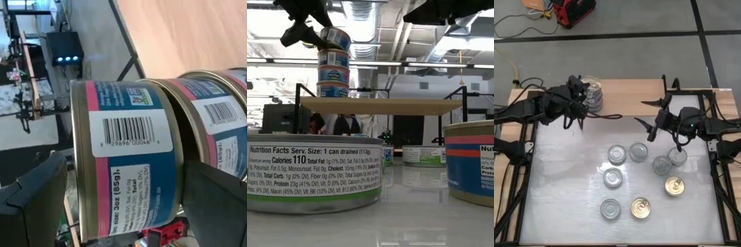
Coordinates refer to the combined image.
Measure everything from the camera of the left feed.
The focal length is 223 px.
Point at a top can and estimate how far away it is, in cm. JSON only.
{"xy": [125, 158], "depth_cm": 8.6}
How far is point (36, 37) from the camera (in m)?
3.463
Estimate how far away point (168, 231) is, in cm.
181.9
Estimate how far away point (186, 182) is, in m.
0.091
